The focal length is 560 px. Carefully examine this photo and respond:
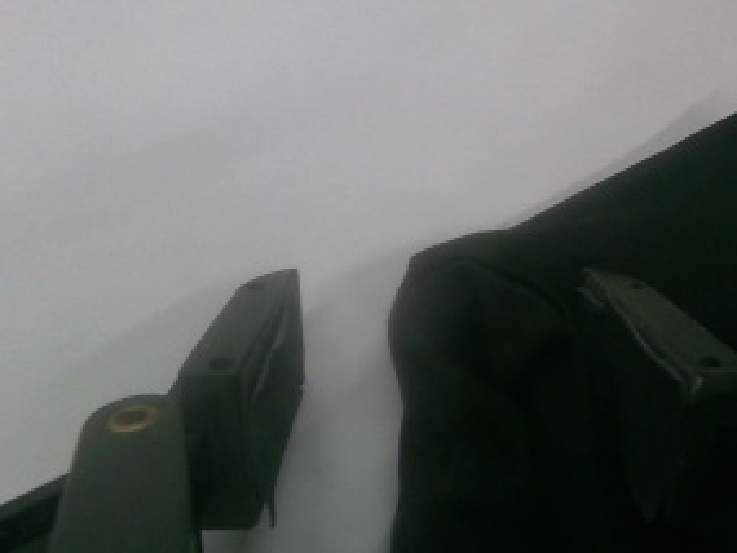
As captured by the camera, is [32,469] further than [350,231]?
No

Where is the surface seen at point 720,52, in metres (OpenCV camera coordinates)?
(0.125, -0.079, 0.193)

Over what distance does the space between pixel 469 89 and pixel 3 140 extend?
0.117 m

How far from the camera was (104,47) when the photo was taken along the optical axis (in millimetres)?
145

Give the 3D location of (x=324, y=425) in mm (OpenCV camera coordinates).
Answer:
(-7, 26, 97)

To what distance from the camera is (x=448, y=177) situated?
0.460 ft

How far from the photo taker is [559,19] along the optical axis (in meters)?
0.188

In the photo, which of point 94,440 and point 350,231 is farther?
point 350,231

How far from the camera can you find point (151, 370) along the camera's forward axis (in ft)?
0.337

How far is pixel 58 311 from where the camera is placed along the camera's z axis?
4.18 inches

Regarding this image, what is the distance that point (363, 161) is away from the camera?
138mm

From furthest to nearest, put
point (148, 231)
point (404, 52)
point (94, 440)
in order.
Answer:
point (404, 52) → point (148, 231) → point (94, 440)

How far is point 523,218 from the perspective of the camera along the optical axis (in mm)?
130

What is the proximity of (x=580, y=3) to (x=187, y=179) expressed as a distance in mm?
154

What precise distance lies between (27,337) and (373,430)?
6.5 cm

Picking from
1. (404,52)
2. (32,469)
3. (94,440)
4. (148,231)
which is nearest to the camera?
(94,440)

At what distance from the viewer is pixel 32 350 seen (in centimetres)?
10.1

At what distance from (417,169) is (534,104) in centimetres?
4.7

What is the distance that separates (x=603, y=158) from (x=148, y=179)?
11.7 cm

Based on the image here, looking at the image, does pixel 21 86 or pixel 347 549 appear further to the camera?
pixel 21 86

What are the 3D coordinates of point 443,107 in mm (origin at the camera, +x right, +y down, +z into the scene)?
(21, -47, 154)

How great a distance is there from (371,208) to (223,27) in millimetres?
72

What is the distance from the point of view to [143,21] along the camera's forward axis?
0.500 ft
